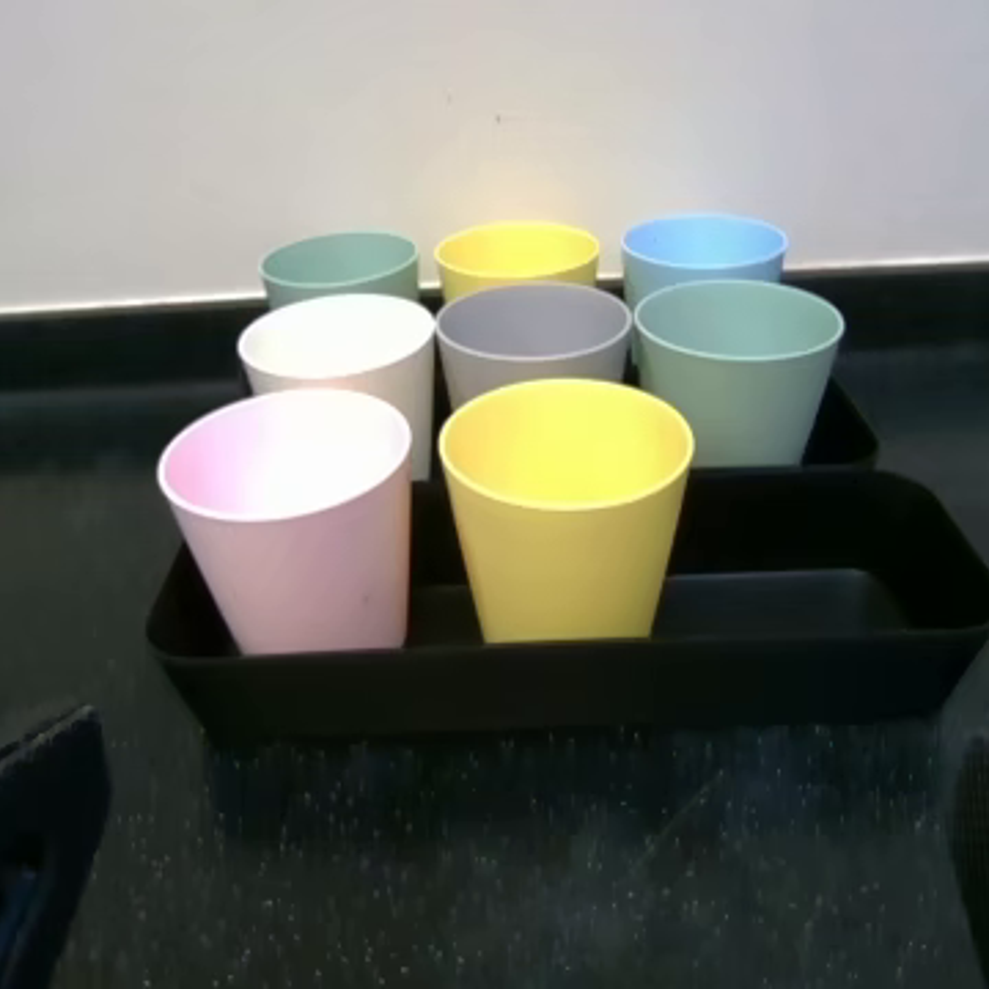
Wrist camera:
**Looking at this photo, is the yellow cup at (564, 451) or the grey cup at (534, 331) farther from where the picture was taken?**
The grey cup, I'd say.

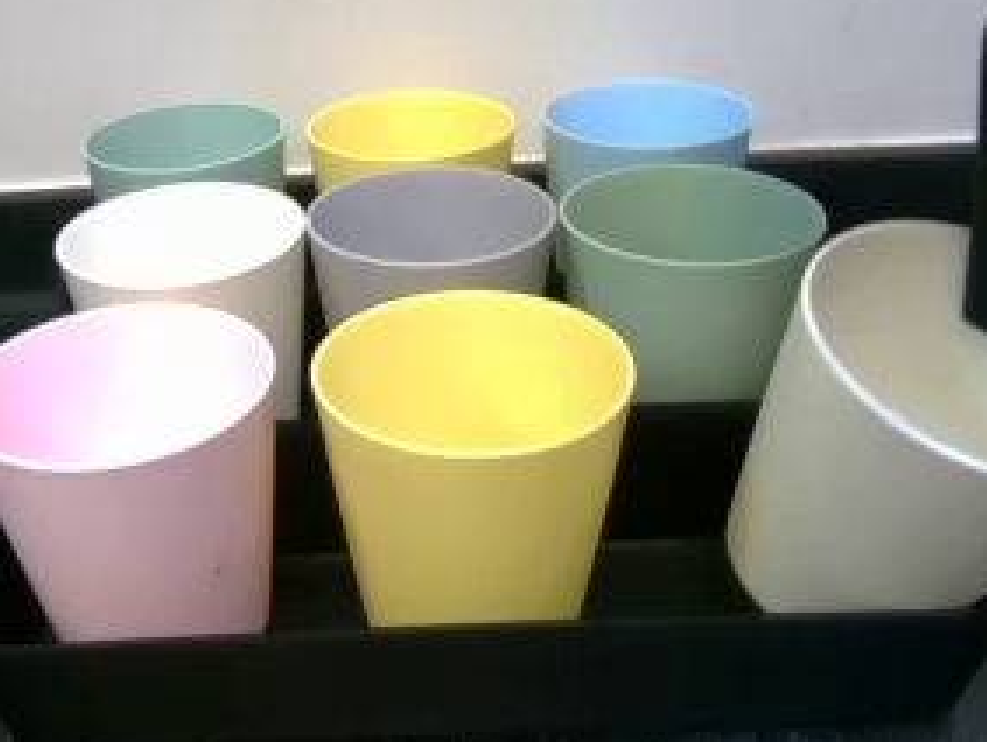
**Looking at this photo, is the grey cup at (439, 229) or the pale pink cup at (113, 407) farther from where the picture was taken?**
The grey cup, I'd say.

